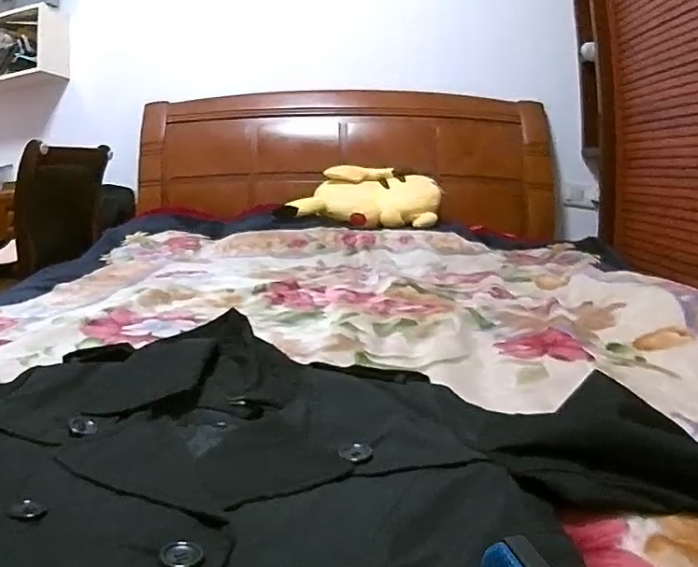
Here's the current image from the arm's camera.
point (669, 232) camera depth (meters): 0.99
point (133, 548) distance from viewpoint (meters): 0.19
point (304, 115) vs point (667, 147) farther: point (304, 115)
